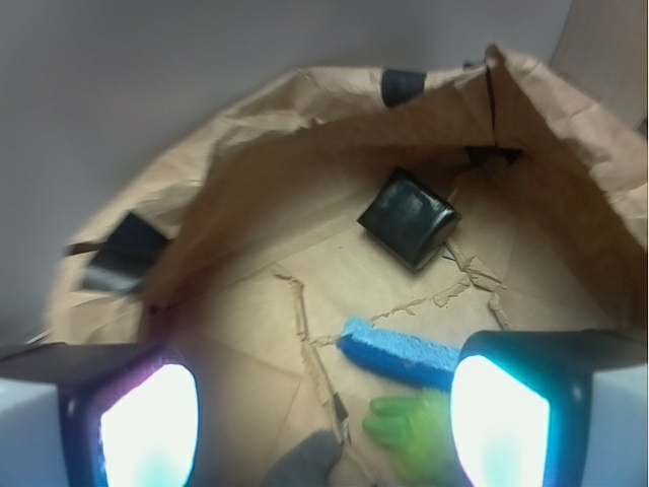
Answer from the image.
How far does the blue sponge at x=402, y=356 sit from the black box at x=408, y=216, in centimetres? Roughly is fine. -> about 8 cm
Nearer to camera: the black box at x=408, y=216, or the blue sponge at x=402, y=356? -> the blue sponge
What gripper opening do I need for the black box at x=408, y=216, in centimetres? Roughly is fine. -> about 5 cm
